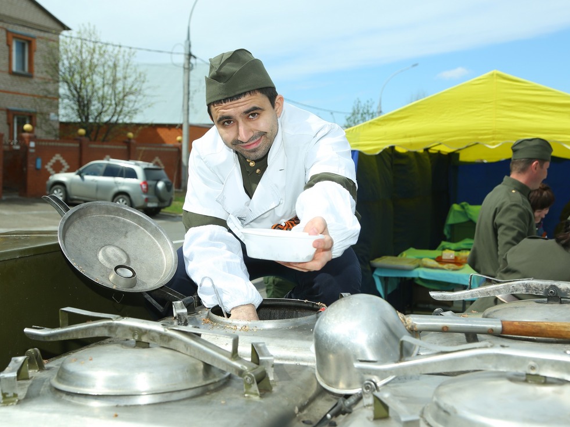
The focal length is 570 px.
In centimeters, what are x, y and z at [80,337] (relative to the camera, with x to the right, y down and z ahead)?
(-42, 25, 116)

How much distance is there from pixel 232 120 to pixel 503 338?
1.10 meters

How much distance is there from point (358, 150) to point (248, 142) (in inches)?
147

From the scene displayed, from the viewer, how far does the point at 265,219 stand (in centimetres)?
221

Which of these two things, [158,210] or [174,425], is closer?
[174,425]

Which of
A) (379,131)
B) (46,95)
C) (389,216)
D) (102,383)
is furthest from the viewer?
(46,95)

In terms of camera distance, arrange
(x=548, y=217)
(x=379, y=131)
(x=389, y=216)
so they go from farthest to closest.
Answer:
1. (x=548, y=217)
2. (x=389, y=216)
3. (x=379, y=131)

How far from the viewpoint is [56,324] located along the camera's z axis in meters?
1.75

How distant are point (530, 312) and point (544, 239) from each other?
7.97 ft

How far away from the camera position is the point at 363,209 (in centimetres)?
584

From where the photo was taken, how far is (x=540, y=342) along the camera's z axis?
1.20 meters

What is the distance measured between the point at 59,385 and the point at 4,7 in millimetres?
26512

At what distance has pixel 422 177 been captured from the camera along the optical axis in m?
8.12

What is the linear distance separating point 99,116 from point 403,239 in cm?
2100

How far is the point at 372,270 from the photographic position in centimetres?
610

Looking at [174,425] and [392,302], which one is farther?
[392,302]

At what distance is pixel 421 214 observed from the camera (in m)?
8.00

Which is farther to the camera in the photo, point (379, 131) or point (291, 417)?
point (379, 131)

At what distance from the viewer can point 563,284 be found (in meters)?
1.50

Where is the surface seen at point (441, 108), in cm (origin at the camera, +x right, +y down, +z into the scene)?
(155, -104, 568)

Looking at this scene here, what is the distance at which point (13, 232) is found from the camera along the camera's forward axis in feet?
6.97

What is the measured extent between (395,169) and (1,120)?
20.9m

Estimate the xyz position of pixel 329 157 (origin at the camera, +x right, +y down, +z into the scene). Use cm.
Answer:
(16, -20, 201)
